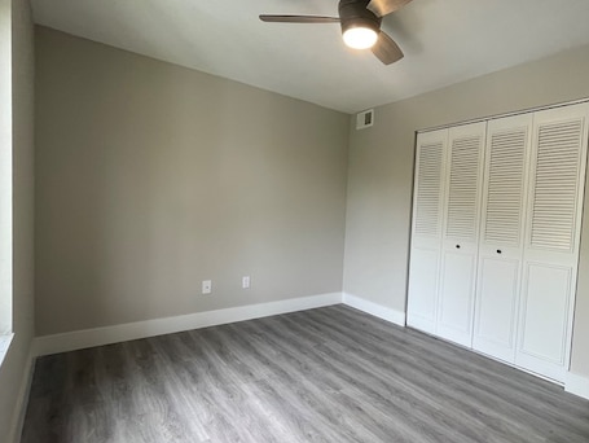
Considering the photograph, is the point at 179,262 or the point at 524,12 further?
the point at 179,262

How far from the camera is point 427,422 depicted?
1.86 m

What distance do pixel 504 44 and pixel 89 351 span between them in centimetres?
395

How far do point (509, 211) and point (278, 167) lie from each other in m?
2.37

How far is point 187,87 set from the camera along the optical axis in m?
3.31

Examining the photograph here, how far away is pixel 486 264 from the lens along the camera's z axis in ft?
8.88

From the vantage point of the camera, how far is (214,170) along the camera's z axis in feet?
11.4

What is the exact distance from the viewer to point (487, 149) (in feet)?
8.89

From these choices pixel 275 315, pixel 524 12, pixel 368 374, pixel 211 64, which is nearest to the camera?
pixel 524 12

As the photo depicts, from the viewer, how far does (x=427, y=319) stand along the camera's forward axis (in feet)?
10.5

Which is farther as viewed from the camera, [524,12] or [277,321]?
[277,321]

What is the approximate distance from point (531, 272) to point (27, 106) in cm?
367

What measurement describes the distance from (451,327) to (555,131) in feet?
6.20

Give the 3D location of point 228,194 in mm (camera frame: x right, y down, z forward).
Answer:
(-632, -267, 3563)

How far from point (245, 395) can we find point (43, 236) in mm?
1965

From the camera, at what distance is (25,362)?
7.63 feet

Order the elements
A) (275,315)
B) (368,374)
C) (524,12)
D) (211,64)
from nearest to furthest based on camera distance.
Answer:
(524,12) < (368,374) < (211,64) < (275,315)

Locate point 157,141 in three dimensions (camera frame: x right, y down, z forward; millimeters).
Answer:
(-1179, -705, 3214)

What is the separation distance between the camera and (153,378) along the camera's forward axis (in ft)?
8.09

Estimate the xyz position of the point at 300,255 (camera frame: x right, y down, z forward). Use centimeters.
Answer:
(12, 41, 402)

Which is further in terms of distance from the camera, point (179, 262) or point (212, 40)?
point (179, 262)

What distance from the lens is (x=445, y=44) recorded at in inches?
92.8

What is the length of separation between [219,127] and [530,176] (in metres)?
2.85
